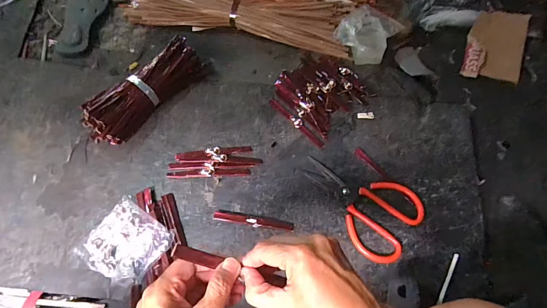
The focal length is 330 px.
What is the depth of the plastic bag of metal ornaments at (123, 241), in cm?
53.7
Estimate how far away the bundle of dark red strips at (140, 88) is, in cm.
64.3
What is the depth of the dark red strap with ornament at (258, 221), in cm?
57.0
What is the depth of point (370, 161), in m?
0.606
